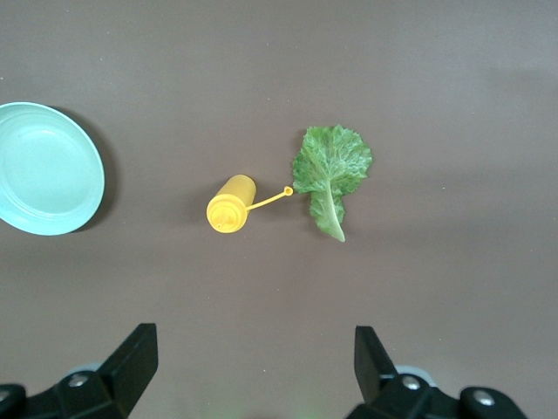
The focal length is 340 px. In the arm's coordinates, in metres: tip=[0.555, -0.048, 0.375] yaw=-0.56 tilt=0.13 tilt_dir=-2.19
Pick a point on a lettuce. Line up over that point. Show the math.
Lettuce: pixel (332, 161)
Spot straight below the gripper: (272, 201)
Error right in the picture ~ 0.088 m
Error up in the picture ~ 0.044 m
Picture right, in the arm's axes = (cos(yaw), sin(yaw)) = (cos(-0.56), sin(-0.56)) = (0.847, -0.531)
Picture up, in the arm's axes = (-sin(yaw), cos(yaw)) = (0.531, 0.847)
Move = error right * picture right + error up * picture up = 0.088 * (0.847, -0.531) + 0.044 * (0.531, 0.847) = (0.098, -0.009) m
Target = tip + move = (0.555, -0.048) + (0.098, -0.009) = (0.653, -0.057) m
Distance to move = sqrt(0.098**2 + (-0.009)**2) = 0.098 m
Already lined up (within 0.02 m)? 0.098 >= 0.02, so no
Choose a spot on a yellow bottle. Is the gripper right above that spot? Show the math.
Yellow bottle: pixel (229, 207)
Spot straight below the gripper: (272, 201)
Error right in the picture ~ -0.046 m
Error up in the picture ~ 0.009 m
Picture right, in the arm's axes = (cos(yaw), sin(yaw)) = (cos(-0.56), sin(-0.56)) = (0.847, -0.531)
Picture up, in the arm's axes = (-sin(yaw), cos(yaw)) = (0.531, 0.847)
Move = error right * picture right + error up * picture up = -0.046 * (0.847, -0.531) + 0.009 * (0.531, 0.847) = (-0.034, 0.032) m
Target = tip + move = (0.555, -0.048) + (-0.034, 0.032) = (0.521, -0.016) m
Distance to move = sqrt((-0.034)**2 + 0.032**2) = 0.047 m
Lined up (within 0.02 m)? 0.047 >= 0.02, so no
